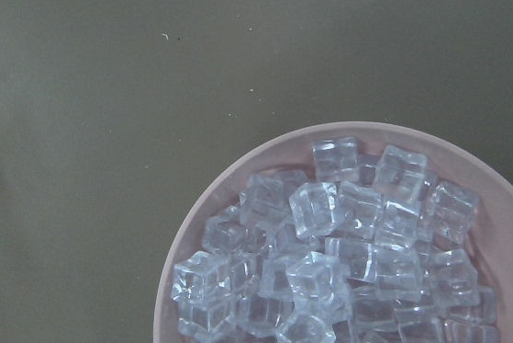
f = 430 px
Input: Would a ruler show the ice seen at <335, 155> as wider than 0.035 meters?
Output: No.
